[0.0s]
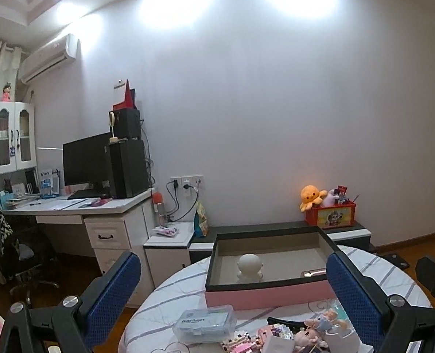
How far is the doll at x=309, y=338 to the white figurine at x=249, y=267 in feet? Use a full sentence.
The segment joining the doll at x=309, y=338 and the white figurine at x=249, y=267 has a length of 0.6 ft.

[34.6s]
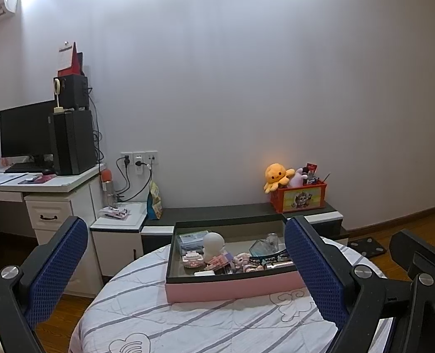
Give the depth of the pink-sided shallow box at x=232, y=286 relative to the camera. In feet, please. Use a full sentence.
From the lens, the pink-sided shallow box at x=232, y=286 is about 1.4 ft away.

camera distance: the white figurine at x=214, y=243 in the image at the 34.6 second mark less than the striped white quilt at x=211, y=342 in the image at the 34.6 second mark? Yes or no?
no

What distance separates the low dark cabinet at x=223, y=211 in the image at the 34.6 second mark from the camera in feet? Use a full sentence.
The distance between the camera and the low dark cabinet at x=223, y=211 in the image at the 34.6 second mark comes out to 5.2 ft.

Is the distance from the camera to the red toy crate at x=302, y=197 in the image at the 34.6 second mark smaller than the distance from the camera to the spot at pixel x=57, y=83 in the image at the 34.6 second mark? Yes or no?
no

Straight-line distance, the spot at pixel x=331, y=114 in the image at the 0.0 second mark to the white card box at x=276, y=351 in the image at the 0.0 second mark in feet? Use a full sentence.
The 3D distance between the spot at pixel x=331, y=114 in the image at the 0.0 second mark and the white card box at x=276, y=351 in the image at the 0.0 second mark comes to 5.2 ft.

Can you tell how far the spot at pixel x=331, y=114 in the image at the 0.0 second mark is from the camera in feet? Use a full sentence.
The photo places the spot at pixel x=331, y=114 in the image at the 0.0 second mark at a depth of 4.7 ft.

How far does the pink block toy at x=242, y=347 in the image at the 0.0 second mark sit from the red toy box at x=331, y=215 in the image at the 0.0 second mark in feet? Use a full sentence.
The 3D distance between the red toy box at x=331, y=215 in the image at the 0.0 second mark and the pink block toy at x=242, y=347 in the image at the 0.0 second mark comes to 4.2 ft.

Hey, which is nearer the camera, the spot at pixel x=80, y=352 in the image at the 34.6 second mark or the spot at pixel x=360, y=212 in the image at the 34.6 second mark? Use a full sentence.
Comparing how far the spot at pixel x=80, y=352 in the image at the 34.6 second mark and the spot at pixel x=360, y=212 in the image at the 34.6 second mark are from the camera, the nearer is the spot at pixel x=80, y=352 in the image at the 34.6 second mark.

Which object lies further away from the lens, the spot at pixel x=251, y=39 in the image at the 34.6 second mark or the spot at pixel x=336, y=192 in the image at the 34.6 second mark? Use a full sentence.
Comparing the spot at pixel x=251, y=39 in the image at the 34.6 second mark with the spot at pixel x=336, y=192 in the image at the 34.6 second mark, the object at greater depth is the spot at pixel x=336, y=192 in the image at the 34.6 second mark.

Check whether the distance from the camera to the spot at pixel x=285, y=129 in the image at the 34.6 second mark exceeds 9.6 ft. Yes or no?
no

